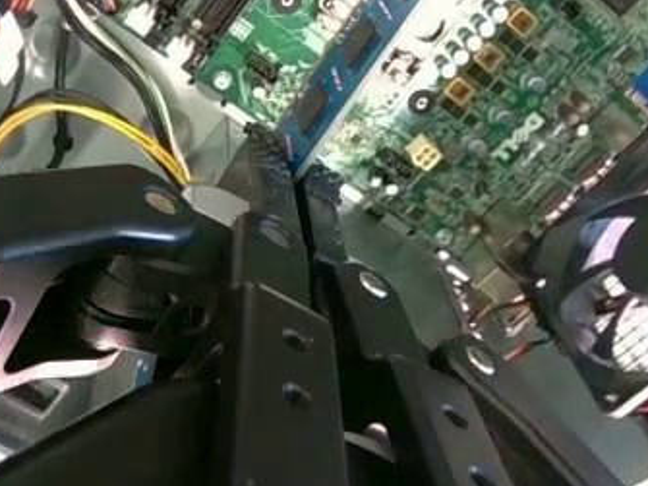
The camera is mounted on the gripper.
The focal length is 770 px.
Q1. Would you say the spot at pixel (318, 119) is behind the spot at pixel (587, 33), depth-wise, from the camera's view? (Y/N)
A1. N

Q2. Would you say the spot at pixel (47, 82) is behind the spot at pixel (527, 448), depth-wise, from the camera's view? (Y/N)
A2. Y

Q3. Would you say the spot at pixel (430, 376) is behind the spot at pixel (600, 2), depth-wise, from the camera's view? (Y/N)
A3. N

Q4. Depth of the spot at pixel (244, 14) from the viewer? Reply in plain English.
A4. Somewhere near 12.2 in.

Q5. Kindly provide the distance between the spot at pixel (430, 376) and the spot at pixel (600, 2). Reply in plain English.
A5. roughly 10.6 in

